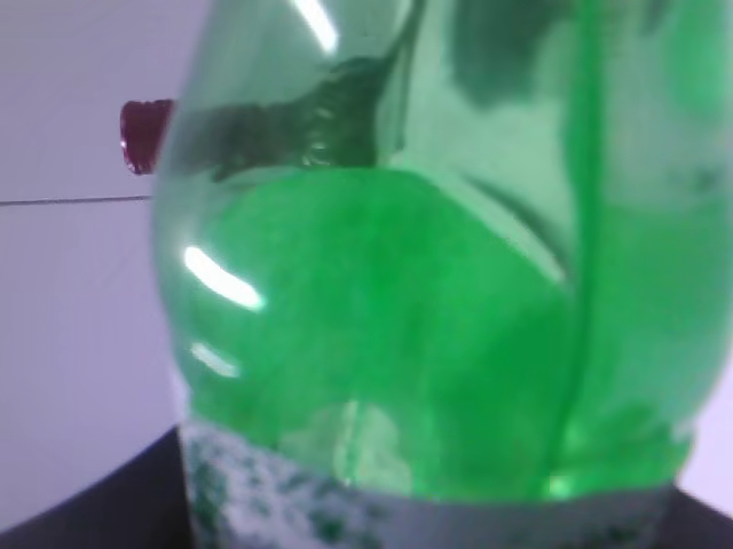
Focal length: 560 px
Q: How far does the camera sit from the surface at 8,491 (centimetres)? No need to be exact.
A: 36 centimetres
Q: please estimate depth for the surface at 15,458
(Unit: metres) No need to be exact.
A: 0.35 metres
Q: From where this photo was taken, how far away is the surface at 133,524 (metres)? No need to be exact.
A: 0.06 metres
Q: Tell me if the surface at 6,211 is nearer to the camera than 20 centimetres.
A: no
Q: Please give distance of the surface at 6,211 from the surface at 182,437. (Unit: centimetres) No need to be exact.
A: 33 centimetres
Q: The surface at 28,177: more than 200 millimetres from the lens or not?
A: yes
